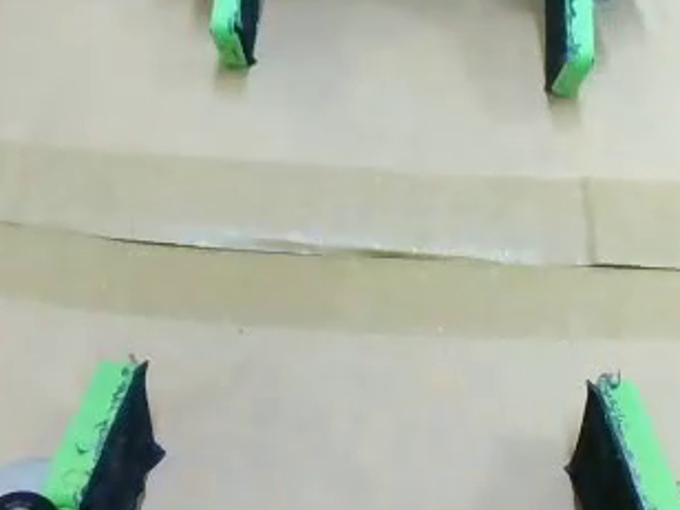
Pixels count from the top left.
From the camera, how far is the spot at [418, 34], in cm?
22.1

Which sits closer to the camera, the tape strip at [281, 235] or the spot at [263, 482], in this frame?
spot at [263, 482]

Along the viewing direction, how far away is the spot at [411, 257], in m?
0.175

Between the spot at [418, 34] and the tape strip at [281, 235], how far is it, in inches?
3.2

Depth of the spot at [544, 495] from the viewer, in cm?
14.1

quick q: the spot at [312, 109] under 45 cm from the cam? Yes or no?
Yes.

